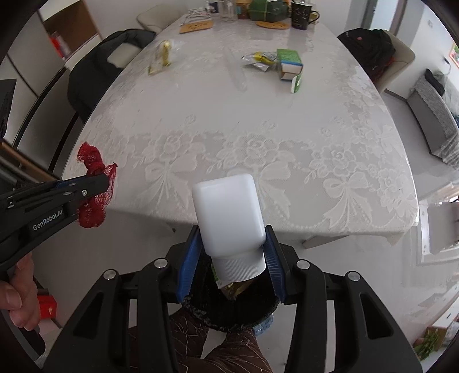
Euclidean distance the white plastic bottle at (226, 212) to the black-lined trash bin at (229, 310): 49.5 centimetres.
gripper opening for the white plastic bottle: 3.8 centimetres.
